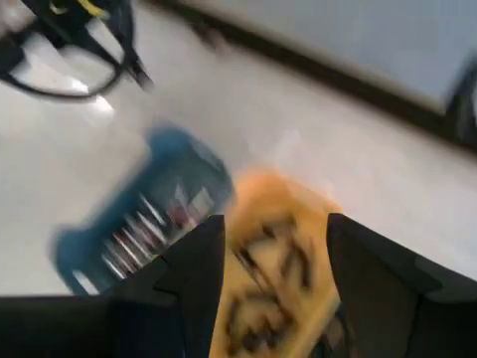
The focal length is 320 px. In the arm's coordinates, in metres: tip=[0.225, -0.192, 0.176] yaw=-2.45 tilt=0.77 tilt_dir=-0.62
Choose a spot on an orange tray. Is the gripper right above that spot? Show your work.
Orange tray: at (277, 274)
Where the gripper would land: (311, 275)
Gap right in the picture ≈ -0.029 m
Gap up in the picture ≈ 0.002 m
Picture right, in the arm's axes = (cos(yaw), sin(yaw)) = (cos(-2.45), sin(-2.45)) = (-0.770, -0.638)
Picture up, in the arm's axes = (-sin(yaw), cos(yaw)) = (0.638, -0.770)
Move = gap right × picture right + gap up × picture up = -0.029 × (-0.770, -0.638) + 0.002 × (0.638, -0.770) = (0.024, 0.017) m
New position = tip + move = (0.225, -0.192) + (0.024, 0.017) = (0.249, -0.175) m
Distance to move = √(0.024² + 0.017²) = 0.029 m
Lined up (within 0.02 m)? 0.029 ≥ 0.02, so no
